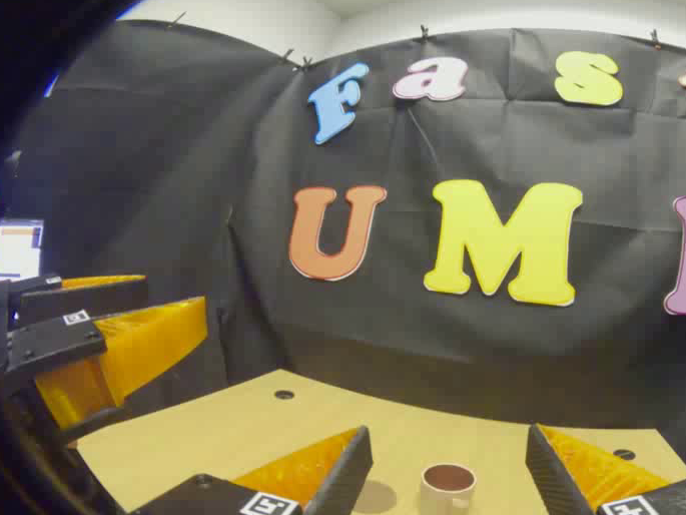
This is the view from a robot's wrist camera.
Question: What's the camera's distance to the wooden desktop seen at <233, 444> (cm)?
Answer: 53.8 cm

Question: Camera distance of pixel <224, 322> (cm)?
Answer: 112.0 cm

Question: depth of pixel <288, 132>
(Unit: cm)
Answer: 114.0 cm

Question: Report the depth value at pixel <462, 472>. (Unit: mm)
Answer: 340 mm

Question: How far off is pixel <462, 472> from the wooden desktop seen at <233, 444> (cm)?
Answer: 45.6 cm

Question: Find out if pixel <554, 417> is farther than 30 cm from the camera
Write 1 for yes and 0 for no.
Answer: 1

